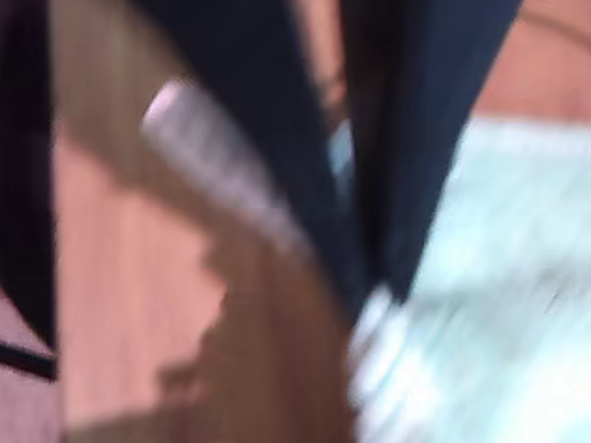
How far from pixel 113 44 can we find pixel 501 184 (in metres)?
0.128

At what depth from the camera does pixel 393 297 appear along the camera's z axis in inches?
5.16

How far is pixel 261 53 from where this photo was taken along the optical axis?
10.1cm

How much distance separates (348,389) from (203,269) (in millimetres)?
51

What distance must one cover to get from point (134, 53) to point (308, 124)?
0.177m

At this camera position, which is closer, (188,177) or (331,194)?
(331,194)

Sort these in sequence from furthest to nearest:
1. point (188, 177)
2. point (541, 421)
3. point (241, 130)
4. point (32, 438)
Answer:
point (32, 438) → point (188, 177) → point (541, 421) → point (241, 130)

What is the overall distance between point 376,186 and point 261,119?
2.3 cm

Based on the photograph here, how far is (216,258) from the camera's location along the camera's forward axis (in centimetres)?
23.1

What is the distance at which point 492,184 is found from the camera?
0.780ft

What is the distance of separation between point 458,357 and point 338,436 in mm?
36

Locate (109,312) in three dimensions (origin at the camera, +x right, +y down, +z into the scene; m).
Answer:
(-0.047, 0.023, 0.219)

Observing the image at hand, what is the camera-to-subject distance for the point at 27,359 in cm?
103.2

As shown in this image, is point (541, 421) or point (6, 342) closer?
point (541, 421)

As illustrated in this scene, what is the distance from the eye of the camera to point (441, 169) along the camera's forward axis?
0.389 feet

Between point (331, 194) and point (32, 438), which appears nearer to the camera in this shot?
point (331, 194)

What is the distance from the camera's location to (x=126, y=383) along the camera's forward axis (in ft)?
0.682

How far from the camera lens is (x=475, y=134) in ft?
0.817

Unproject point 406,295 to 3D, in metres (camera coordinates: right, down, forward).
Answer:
(0.017, 0.012, 0.132)

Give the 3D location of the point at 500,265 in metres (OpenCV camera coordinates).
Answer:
(0.055, 0.012, 0.224)

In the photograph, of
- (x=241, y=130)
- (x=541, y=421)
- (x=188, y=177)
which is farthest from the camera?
(x=188, y=177)

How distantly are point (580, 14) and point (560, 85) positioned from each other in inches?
1.47

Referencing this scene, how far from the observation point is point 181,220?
0.780ft
